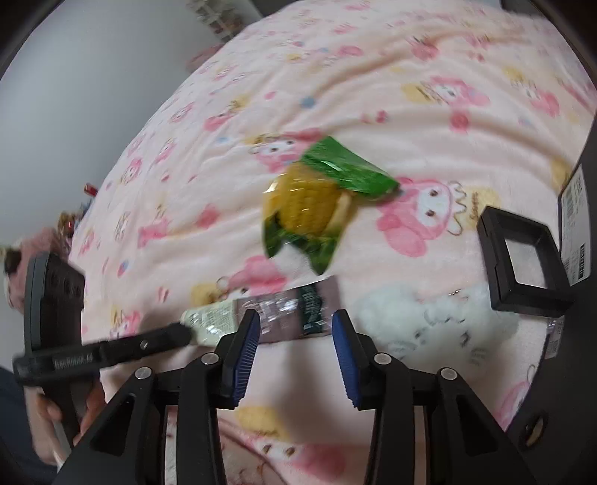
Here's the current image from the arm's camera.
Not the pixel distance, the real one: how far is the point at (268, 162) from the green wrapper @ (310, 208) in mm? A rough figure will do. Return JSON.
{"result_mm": 98}

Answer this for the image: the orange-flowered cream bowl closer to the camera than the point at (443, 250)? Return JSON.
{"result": null}

